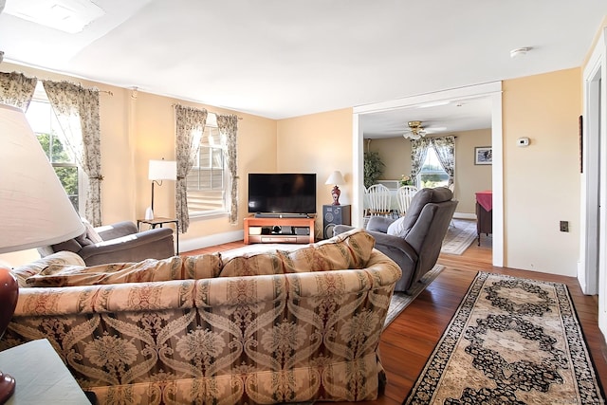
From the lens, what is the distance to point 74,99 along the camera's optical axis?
11.5 feet

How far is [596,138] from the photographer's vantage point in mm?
2844

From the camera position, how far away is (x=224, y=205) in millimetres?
5453

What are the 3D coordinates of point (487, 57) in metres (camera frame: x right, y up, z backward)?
(1.87, 1.47, -3.11)

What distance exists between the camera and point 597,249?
288 centimetres

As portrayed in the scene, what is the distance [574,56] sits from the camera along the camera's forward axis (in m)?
3.09

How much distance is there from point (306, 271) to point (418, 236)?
5.68 feet

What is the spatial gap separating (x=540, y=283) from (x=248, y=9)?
376 centimetres

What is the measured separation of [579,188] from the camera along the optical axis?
3350 millimetres

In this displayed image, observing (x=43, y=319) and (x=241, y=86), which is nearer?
(x=43, y=319)

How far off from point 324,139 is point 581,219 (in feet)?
12.1

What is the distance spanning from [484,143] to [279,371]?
8074 millimetres

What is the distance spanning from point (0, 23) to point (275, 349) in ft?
10.2

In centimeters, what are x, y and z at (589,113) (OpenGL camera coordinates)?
(268, 84, -287)

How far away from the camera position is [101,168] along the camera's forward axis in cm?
380

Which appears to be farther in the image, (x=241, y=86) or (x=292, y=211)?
(x=292, y=211)

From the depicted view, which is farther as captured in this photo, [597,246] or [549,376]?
[597,246]

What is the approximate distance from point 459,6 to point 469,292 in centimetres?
246

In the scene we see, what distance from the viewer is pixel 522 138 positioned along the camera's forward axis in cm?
366

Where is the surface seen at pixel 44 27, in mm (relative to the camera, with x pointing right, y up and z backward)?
(-2030, 1366, -2398)

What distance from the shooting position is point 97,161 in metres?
3.70

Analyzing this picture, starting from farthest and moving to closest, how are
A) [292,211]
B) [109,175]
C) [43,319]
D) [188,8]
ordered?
[292,211], [109,175], [188,8], [43,319]

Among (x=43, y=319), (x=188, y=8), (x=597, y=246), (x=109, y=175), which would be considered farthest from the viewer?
(x=109, y=175)
